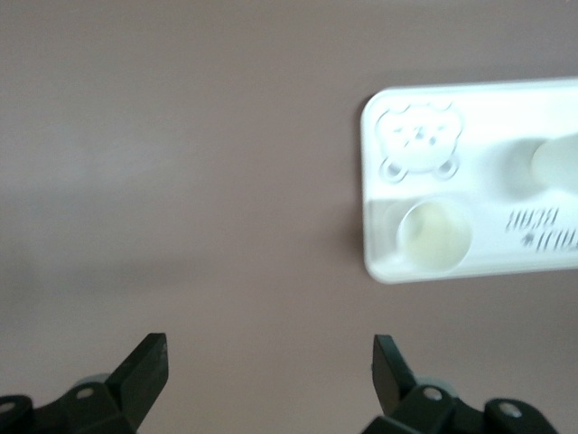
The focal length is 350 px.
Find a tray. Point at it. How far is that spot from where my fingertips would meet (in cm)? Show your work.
Where the fingertips would meet: pixel (269, 353), depth ≈ 16.4 cm
Tray: pixel (488, 118), depth ≈ 40.5 cm
Ahead = object depth - fingertip depth = 40.5 - 16.4 = 24.1 cm
Right of the fingertips ≈ 23.9 cm
Down from the fingertips ≈ -18.1 cm
Distance = sqrt(ahead^2 + right^2 + down^2) = sqrt(24.1^2 + 23.9^2 + (-18.1)^2) = 38.5 cm
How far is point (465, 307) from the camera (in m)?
0.443
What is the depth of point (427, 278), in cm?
43.0
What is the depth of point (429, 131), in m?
0.403
